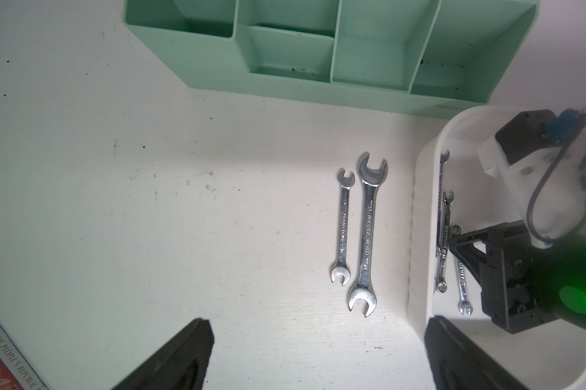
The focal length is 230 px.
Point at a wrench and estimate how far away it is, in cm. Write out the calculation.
Position in the image: (345, 181)
Opposite edges: (340, 274), (347, 178)
Span in pixels = √((347 - 340)² + (274 - 178)²) = 96 px
Actual span ≈ 10.4 cm
Distance from the camera = focal length × actual span / span in pixels = 230 × 10.4 / 96 = 24.9 cm
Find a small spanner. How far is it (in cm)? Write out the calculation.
Position in the image: (440, 280)
Opposite edges: (440, 292), (448, 194)
Span in pixels = √((448 - 440)² + (292 - 194)²) = 98 px
Actual span ≈ 10.9 cm
Distance from the camera = focal length × actual span / span in pixels = 230 × 10.9 / 98 = 25.6 cm
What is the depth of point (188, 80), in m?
0.24
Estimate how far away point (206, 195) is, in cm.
25.7
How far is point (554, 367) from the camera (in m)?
0.21
